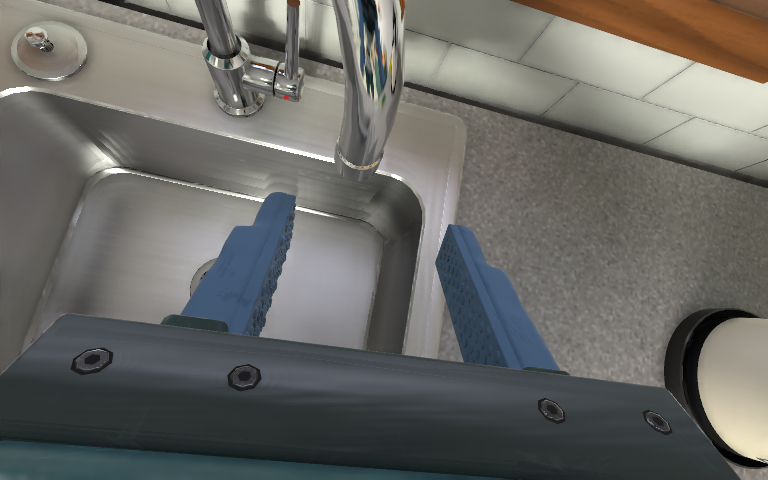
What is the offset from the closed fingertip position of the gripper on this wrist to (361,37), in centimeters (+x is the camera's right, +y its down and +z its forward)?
(-0.1, -6.0, -3.3)

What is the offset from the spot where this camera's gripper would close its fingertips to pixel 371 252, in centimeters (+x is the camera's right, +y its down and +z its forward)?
(-1.4, 2.3, 43.9)

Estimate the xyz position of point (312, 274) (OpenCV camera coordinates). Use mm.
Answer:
(-108, 52, 567)

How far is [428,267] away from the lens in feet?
1.389

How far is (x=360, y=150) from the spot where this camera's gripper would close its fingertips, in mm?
45

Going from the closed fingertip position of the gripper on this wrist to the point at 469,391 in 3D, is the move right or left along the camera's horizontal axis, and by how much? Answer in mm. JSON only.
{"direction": "right", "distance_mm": 20}

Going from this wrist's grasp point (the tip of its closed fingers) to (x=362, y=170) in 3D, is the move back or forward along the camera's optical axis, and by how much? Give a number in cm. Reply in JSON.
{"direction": "forward", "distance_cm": 4.4}

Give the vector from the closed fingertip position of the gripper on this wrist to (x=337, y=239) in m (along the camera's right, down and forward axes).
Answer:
(-0.066, 0.003, 0.433)

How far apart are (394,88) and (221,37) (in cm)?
25.7

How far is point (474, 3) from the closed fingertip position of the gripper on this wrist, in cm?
31.3

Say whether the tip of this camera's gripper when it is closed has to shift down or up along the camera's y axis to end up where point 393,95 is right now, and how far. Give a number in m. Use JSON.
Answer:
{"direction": "up", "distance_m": 0.050}

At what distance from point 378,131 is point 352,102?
0.060 ft

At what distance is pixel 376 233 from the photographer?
59.7 cm

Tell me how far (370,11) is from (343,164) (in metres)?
0.090

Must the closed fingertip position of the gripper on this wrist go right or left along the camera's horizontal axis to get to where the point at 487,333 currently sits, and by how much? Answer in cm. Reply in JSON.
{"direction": "right", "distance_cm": 3.4}

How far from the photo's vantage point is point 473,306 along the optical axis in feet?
0.371

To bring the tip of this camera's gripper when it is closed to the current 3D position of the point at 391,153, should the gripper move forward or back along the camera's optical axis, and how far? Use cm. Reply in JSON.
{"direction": "forward", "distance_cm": 29.0}

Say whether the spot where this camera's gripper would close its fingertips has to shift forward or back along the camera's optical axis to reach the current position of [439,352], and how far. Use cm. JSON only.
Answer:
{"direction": "forward", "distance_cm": 25.6}

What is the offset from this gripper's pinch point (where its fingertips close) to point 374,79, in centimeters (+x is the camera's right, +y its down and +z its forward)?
(0.2, -5.3, -2.0)

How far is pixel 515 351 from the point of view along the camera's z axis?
9.4 cm
